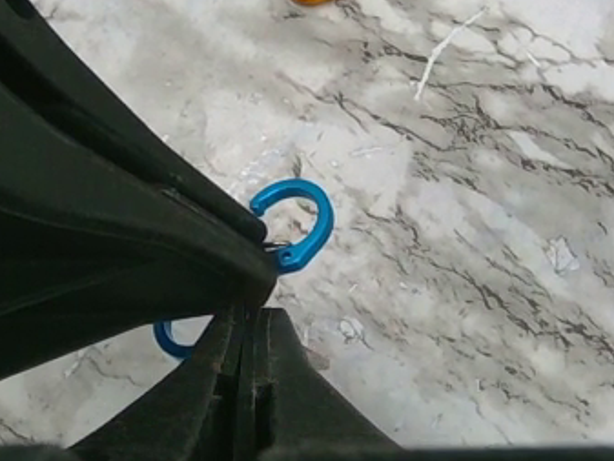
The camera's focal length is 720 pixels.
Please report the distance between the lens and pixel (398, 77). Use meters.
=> 0.254m
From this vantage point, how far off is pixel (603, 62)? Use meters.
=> 0.241m
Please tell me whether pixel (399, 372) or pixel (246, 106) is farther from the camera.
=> pixel (246, 106)
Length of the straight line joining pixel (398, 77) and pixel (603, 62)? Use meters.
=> 0.068m
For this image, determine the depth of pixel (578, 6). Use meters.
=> 0.250m
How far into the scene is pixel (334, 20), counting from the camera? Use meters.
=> 0.267m
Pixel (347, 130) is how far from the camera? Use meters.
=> 0.251m
